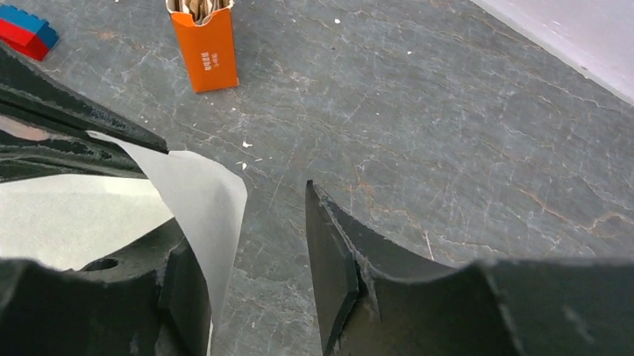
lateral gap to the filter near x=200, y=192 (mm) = left by 20
